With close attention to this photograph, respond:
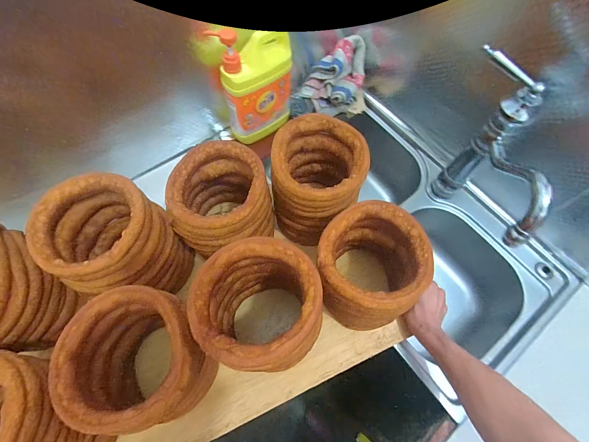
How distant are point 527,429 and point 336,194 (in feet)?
1.13

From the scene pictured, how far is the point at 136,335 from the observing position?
48.5 cm

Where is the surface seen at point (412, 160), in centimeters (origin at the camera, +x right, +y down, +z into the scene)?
(30.9, -15.8, 76.8)

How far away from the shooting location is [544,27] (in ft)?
1.75

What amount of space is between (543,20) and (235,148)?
0.60 metres

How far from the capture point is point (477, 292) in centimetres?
73.2

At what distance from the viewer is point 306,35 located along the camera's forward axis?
740 mm

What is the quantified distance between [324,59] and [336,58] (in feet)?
0.17

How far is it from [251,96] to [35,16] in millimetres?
448

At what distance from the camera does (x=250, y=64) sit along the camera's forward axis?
56.4cm

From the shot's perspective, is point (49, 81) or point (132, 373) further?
point (49, 81)

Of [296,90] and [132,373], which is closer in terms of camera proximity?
[132,373]

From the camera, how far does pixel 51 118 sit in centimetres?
69.8

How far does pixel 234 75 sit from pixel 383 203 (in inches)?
14.68

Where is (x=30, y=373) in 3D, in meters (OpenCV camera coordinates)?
(-0.311, 0.180, 0.346)

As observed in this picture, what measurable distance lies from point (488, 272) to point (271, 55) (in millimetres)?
688

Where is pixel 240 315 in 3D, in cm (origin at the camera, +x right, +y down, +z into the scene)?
(-10.2, 18.0, 55.9)

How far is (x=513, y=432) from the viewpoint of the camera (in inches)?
12.55

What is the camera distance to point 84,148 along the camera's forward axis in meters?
0.79

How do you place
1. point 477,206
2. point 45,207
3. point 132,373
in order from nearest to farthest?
point 45,207 < point 132,373 < point 477,206

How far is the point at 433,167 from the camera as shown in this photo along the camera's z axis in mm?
727

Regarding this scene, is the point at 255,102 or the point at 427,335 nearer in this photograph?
the point at 427,335

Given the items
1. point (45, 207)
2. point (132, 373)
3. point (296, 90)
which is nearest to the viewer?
point (45, 207)
